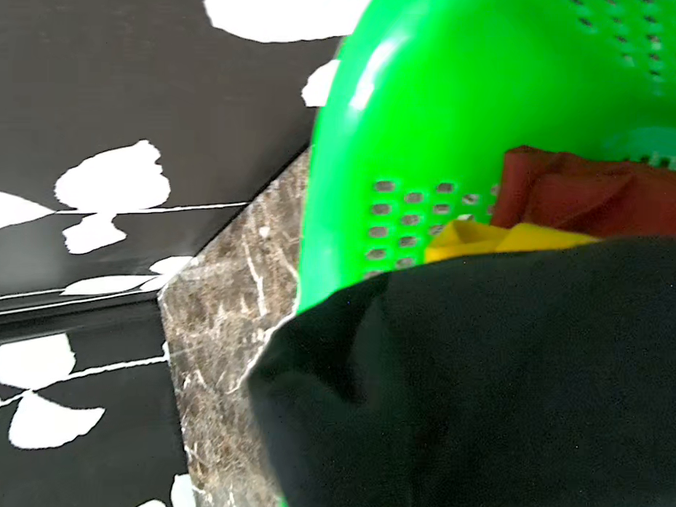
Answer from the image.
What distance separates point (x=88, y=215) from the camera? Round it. 38 cm.
